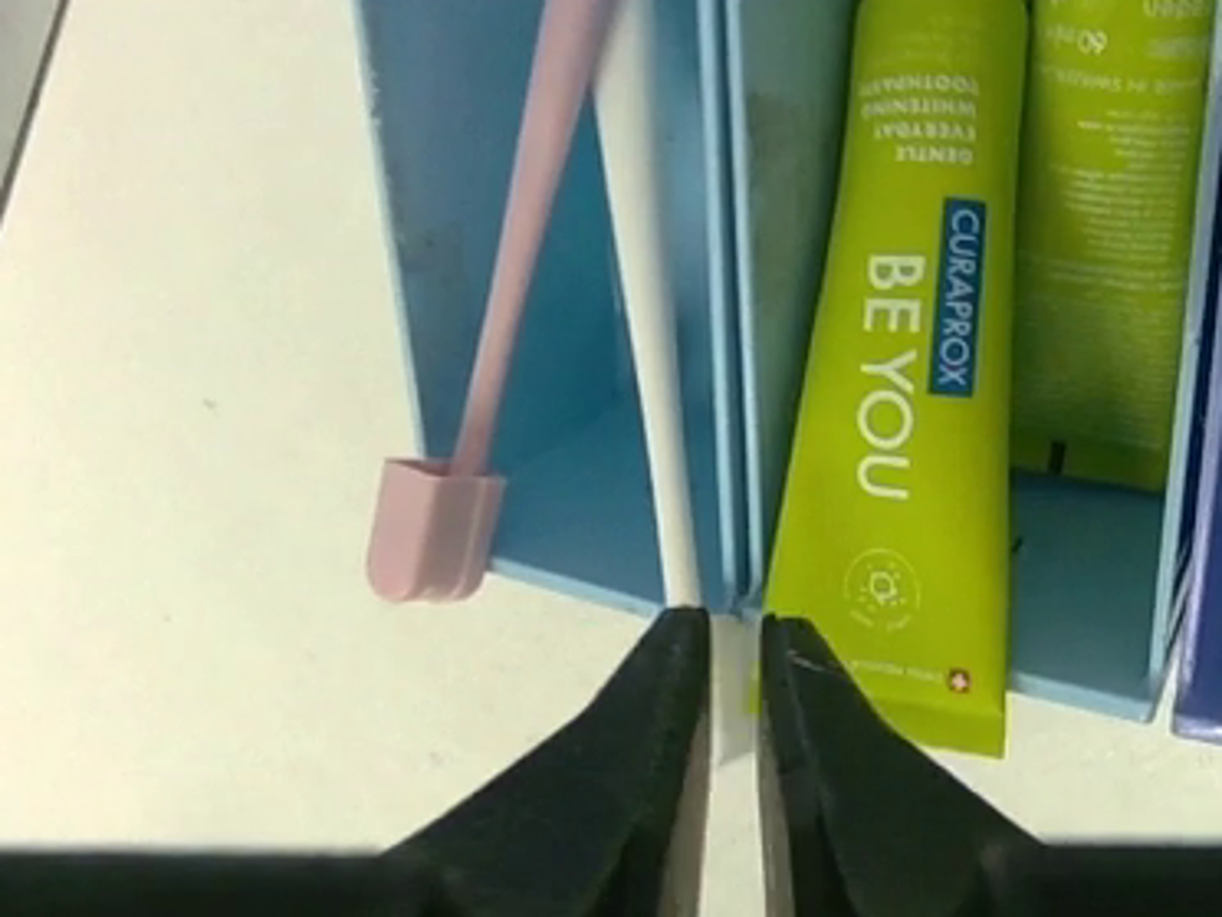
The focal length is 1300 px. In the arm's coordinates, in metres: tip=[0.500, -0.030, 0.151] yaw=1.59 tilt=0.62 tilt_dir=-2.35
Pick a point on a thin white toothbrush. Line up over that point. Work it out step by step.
Thin white toothbrush: pixel (642, 313)
Where the gripper would land: (948, 409)
Offset right in the picture ~ -0.063 m
Offset up in the picture ~ 0.005 m
Picture right, in the arm's axes = (cos(yaw), sin(yaw)) = (cos(1.59), sin(1.59)) = (-0.019, 1.000)
Picture up, in the arm's axes = (-sin(yaw), cos(yaw)) = (-1.000, -0.019)
Move = offset right * picture right + offset up * picture up = -0.063 * (-0.019, 1.000) + 0.005 * (-1.000, -0.019) = (-0.004, -0.063) m
Goal = tip + move = (0.500, -0.030) + (-0.004, -0.063) = (0.496, -0.093) m
Distance to move = sqrt((-0.004)**2 + (-0.063)**2) = 0.063 m
Already lined up (within 0.02 m)? 0.063 >= 0.02, so no
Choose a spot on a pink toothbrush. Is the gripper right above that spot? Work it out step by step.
Pink toothbrush: pixel (533, 116)
Where the gripper would land: (948, 409)
Offset right in the picture ~ -0.090 m
Offset up in the picture ~ 0.038 m
Picture right, in the arm's axes = (cos(yaw), sin(yaw)) = (cos(1.59), sin(1.59)) = (-0.019, 1.000)
Picture up, in the arm's axes = (-sin(yaw), cos(yaw)) = (-1.000, -0.019)
Move = offset right * picture right + offset up * picture up = -0.090 * (-0.019, 1.000) + 0.038 * (-1.000, -0.019) = (-0.036, -0.091) m
Goal = tip + move = (0.500, -0.030) + (-0.036, -0.091) = (0.464, -0.121) m
Distance to move = sqrt((-0.036)**2 + (-0.091)**2) = 0.098 m
Lined up (within 0.02 m)? 0.098 >= 0.02, so no
